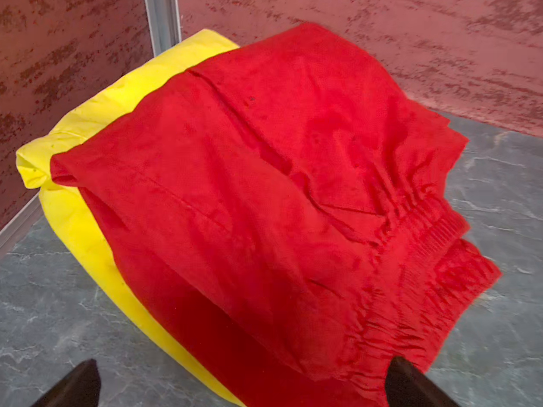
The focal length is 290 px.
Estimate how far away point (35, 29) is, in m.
0.273
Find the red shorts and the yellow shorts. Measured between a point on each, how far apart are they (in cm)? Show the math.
Red shorts: at (279, 220), depth ≈ 17.1 cm
Yellow shorts: at (75, 220), depth ≈ 21.4 cm
Offset in the image plane ≈ 14.5 cm
Depth offset = 21.4 - 17.1 = 4.3 cm
Straight-line distance = √(offset in the image plane² + depth offset²) = √(14.5² + 4.3²) = 15.1 cm
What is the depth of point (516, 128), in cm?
39.7
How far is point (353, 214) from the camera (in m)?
0.218
